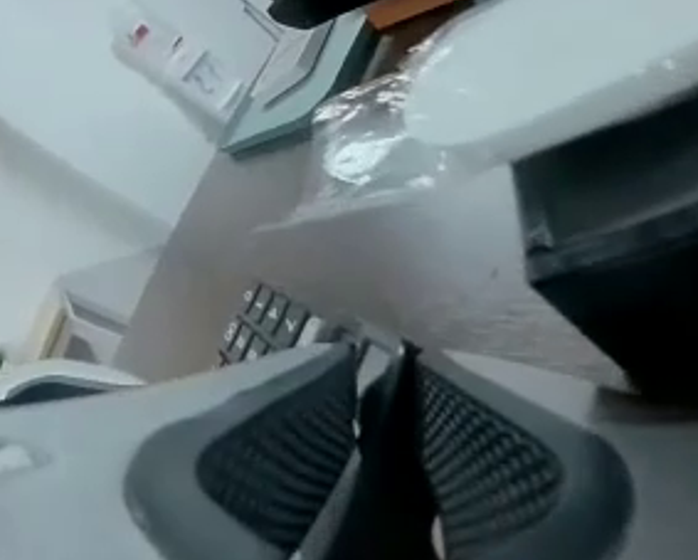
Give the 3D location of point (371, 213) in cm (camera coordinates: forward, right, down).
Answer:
(21.8, 1.3, -3.9)

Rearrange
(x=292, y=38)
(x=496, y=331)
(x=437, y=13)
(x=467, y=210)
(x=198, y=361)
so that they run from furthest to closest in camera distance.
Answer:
(x=292, y=38) > (x=198, y=361) > (x=437, y=13) > (x=467, y=210) > (x=496, y=331)

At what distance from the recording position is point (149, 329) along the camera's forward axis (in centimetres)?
39.6

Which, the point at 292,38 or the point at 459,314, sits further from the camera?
the point at 292,38

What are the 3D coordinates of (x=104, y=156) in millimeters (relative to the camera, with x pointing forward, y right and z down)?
(1756, -1332, -587)

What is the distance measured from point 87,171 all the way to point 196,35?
124.2 centimetres

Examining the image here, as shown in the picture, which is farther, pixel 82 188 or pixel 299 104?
pixel 82 188

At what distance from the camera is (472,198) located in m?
0.167

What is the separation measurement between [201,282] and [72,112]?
6.498 feet

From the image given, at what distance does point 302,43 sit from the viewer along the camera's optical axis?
0.364 metres

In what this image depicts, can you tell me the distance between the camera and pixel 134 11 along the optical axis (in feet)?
5.258

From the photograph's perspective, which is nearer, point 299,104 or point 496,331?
point 496,331

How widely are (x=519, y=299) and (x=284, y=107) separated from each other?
32.5 centimetres

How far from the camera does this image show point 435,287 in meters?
0.167

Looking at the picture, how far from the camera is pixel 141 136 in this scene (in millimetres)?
1892

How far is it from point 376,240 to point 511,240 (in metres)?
0.081

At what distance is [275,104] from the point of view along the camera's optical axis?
38.8 cm

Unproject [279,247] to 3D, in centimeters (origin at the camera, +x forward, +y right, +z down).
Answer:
(27.8, -5.1, -2.3)

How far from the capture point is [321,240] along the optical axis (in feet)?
0.800

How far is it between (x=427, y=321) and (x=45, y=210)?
2.370 metres

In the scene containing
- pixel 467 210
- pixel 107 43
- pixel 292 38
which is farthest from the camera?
pixel 107 43

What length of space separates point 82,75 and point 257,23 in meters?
1.439

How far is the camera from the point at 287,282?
25.3cm
